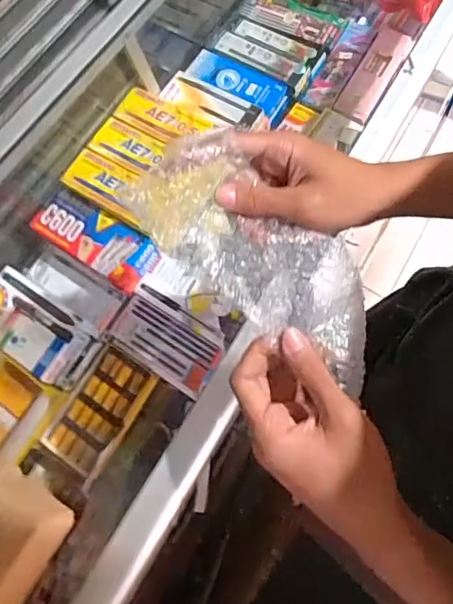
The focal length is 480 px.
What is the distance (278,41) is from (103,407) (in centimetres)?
59.2

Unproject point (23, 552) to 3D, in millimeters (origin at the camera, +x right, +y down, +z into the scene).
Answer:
(-132, 155, 389)

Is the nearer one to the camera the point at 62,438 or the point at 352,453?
the point at 352,453

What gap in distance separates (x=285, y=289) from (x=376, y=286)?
112.8 cm

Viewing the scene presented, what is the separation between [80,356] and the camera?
0.66 meters

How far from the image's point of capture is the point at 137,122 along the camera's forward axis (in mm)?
635

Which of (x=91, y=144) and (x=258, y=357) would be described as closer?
(x=258, y=357)

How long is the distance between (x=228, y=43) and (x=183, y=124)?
18.9 cm

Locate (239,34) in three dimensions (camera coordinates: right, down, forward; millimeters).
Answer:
(20, -439, 709)

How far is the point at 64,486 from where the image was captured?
67.7 cm

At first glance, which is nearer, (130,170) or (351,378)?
(351,378)

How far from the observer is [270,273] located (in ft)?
1.12

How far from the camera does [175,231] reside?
0.33m

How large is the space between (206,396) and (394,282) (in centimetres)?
108.1

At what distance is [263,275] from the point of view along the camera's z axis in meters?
0.34

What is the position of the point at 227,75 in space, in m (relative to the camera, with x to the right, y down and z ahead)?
(0.002, -0.356, 0.694)

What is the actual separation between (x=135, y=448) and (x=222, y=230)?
1.811ft

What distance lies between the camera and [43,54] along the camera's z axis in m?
0.87

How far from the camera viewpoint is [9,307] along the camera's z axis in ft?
2.13

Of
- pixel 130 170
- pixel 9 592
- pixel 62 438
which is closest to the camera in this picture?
pixel 9 592

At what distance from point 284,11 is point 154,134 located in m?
0.33

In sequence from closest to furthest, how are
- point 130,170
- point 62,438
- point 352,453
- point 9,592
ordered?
point 352,453, point 9,592, point 130,170, point 62,438

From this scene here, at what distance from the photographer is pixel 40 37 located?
0.84 m
